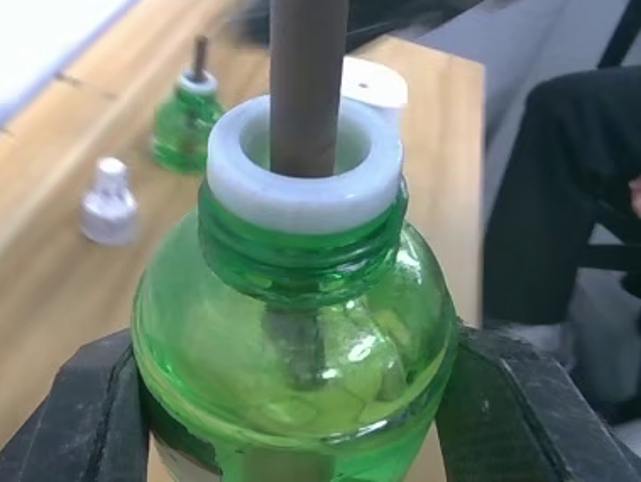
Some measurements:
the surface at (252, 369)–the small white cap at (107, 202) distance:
27 centimeters
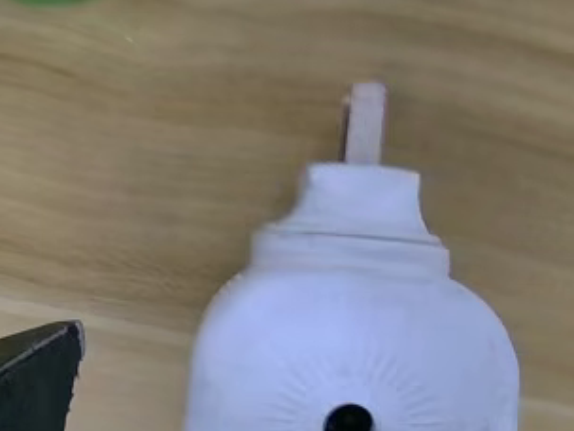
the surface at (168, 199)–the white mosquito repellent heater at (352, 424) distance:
7 centimeters
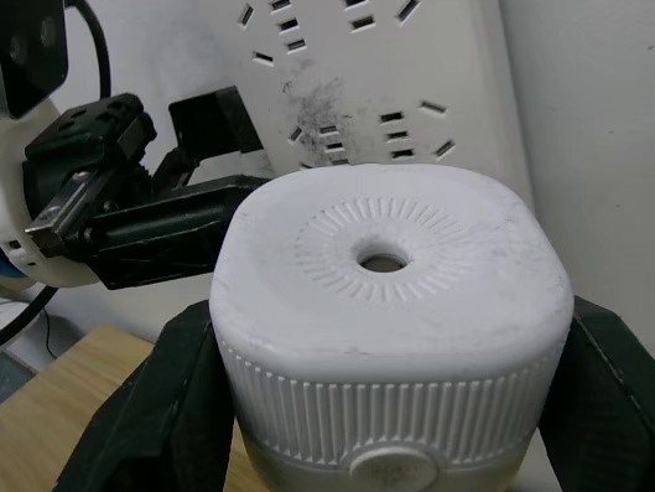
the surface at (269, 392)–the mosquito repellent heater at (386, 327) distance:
2 centimeters
